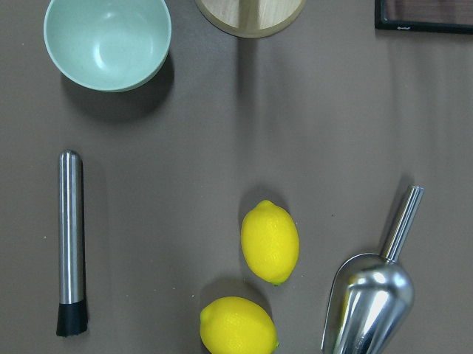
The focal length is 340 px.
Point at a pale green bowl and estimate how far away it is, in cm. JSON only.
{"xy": [109, 46], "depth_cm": 41.2}
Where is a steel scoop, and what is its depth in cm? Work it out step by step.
Pixel: (372, 296)
Endpoints: (342, 264), (408, 276)
Span in pixels = sqrt((408 - 342)^2 + (276 - 264)^2) = 67 px
Physical span: about 7.6 cm
Depth = focal length * physical span / span in pixels = 340 * 7.6 / 67 = 38.6 cm
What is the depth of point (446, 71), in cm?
44.0
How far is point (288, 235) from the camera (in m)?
0.364
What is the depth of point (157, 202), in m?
0.412
